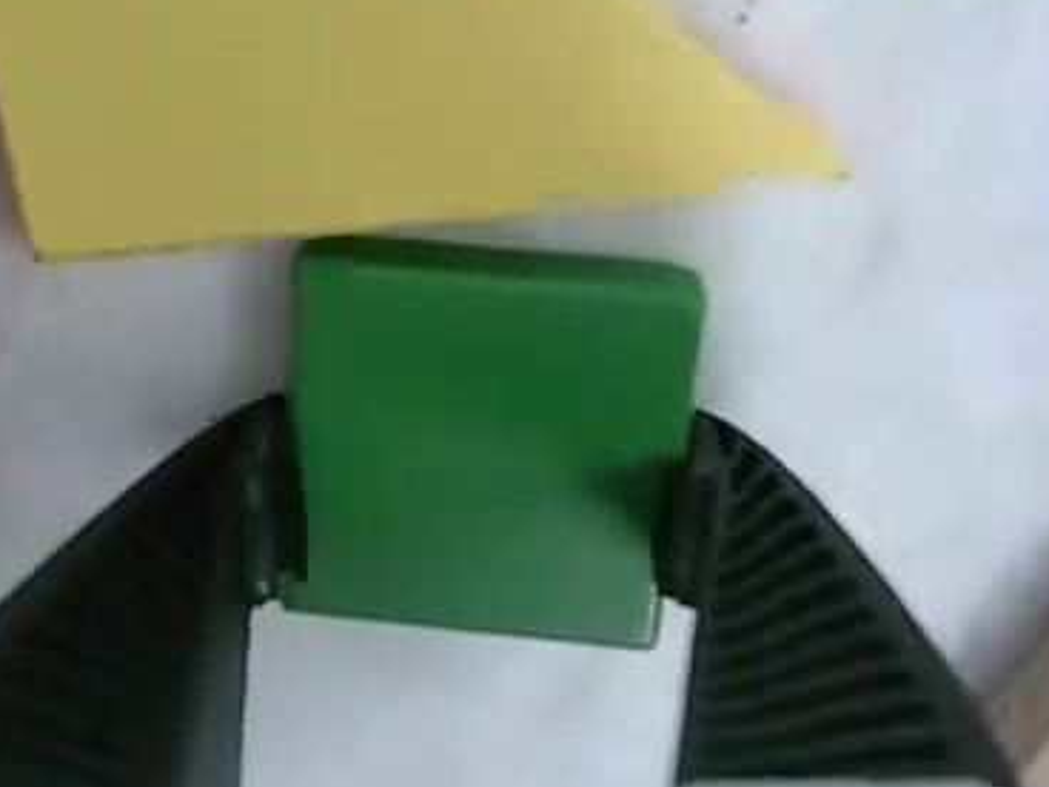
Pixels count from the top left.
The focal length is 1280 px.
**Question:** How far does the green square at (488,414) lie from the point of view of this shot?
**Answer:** 0.118 m.

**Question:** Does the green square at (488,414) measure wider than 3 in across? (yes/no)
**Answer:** No.

